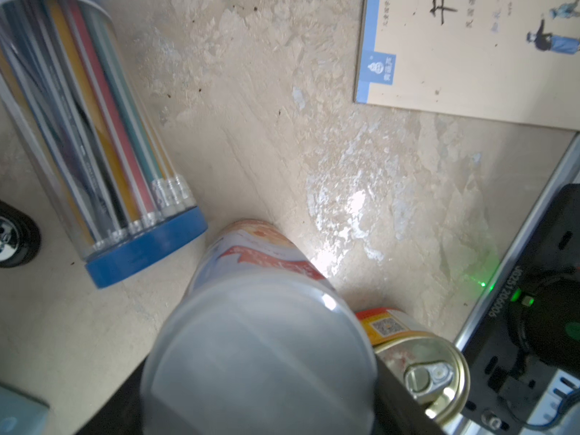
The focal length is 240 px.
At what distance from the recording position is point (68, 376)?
0.158m

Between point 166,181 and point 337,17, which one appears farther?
point 337,17

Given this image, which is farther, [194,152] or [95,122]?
[194,152]

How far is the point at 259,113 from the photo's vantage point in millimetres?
170

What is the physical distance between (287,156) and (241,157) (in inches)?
1.30

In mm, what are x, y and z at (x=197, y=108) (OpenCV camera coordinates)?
(-65, -71, 161)

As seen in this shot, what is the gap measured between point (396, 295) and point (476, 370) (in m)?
0.088

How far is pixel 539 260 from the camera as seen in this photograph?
0.218m

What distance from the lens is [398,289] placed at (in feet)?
0.670

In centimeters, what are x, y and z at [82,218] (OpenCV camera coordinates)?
(-9.4, 0.0, 10.1)

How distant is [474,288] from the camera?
218 millimetres

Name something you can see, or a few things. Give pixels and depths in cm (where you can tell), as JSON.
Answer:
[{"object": "blue cap", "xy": [147, 248], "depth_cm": 10.4}, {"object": "white-lidded can", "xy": [257, 357]}, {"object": "flat oval gold tin", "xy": [427, 372], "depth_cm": 16.6}]

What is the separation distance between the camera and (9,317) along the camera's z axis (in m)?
0.147

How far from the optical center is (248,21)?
0.533 ft

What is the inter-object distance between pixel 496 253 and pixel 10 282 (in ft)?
1.191

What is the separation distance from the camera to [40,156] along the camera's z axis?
9.8 cm

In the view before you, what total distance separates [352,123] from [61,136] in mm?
174
